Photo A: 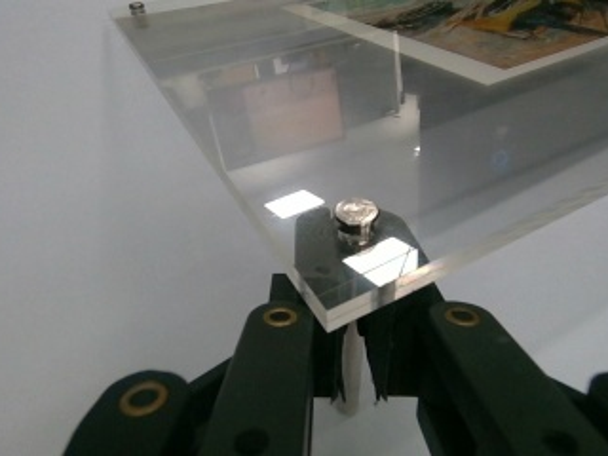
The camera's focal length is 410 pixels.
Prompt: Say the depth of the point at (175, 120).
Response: 7.3 in

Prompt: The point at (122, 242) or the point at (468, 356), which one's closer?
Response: the point at (468, 356)

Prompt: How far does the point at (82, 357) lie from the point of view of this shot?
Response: 4.7 in

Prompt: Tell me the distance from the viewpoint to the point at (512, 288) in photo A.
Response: 5.6 in

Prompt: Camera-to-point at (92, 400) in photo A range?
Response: 4.4 in

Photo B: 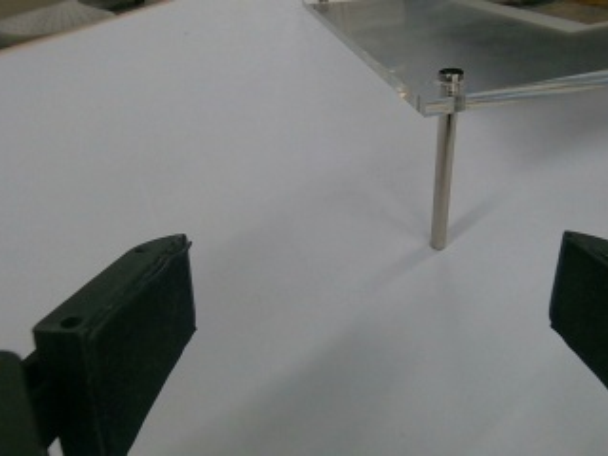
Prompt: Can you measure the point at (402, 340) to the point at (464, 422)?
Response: 1.2 in

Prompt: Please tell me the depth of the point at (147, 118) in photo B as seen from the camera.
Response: 9.9 in

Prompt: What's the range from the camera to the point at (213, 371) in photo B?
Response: 5.7 in

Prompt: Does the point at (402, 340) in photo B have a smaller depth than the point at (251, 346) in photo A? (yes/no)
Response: no

